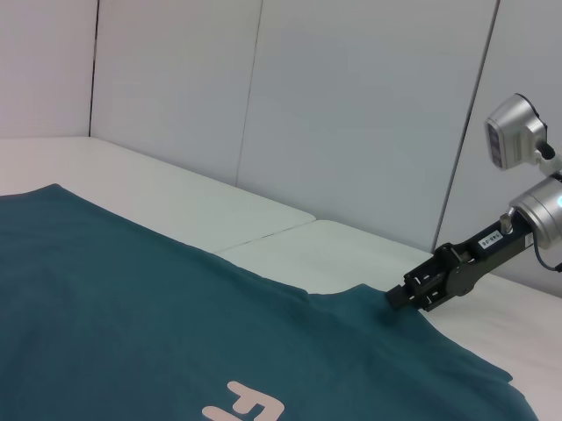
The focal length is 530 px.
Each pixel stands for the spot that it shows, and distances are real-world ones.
Please estimate how far the spot at pixel (335, 138) lies from the spot at pixel (430, 82). around 0.166 metres
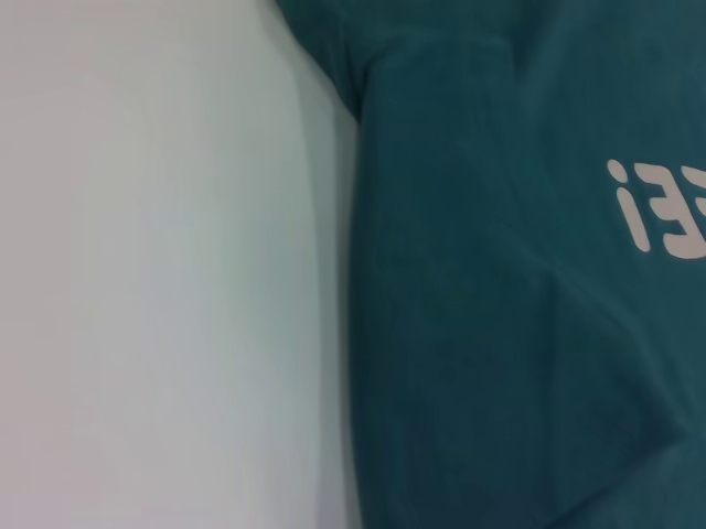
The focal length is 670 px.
Please estimate how far the spot at pixel (148, 162) lies from the spot at pixel (330, 422). around 0.097 metres
